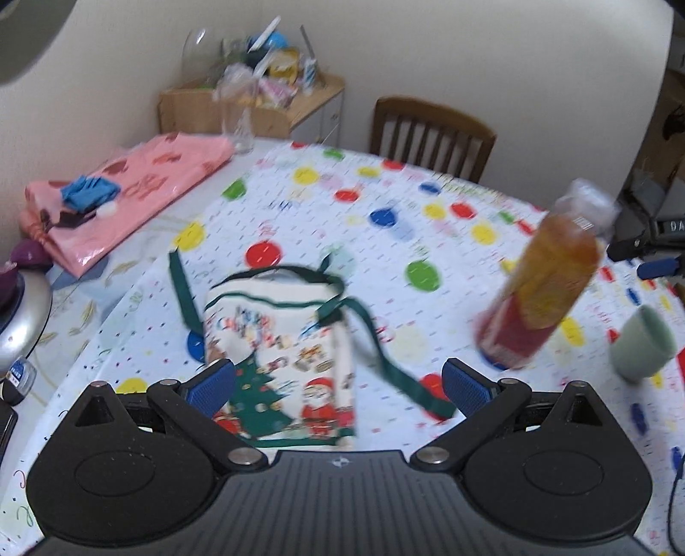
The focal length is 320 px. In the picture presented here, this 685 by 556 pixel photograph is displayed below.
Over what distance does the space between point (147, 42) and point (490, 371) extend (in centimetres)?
83.8

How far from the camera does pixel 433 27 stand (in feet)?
2.564

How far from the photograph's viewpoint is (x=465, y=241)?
1.362 feet

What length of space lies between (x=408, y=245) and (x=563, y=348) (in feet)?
0.757

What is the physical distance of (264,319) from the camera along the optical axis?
261mm

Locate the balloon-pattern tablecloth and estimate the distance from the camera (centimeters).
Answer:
[385, 205], 45.1 centimeters

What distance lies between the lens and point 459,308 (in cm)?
32.5

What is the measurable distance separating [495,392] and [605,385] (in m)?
0.325

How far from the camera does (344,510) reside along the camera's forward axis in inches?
1.69

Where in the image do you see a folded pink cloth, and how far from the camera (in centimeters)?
(129,193), 39.6 centimeters

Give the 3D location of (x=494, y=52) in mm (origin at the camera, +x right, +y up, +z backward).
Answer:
(529, 793, -786)

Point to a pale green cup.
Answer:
(642, 342)

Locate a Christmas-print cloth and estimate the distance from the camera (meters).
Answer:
[278,355], 0.250 meters

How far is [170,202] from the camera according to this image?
40.2cm

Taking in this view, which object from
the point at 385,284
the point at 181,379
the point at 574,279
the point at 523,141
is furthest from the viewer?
the point at 523,141

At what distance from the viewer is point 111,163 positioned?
1.541 feet

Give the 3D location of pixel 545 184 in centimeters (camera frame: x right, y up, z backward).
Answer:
(83.2, 40.4, -106.1)

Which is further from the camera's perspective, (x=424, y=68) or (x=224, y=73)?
(x=424, y=68)

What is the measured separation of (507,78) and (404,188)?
2.688 ft

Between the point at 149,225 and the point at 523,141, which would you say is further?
the point at 523,141

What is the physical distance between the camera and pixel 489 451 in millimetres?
55
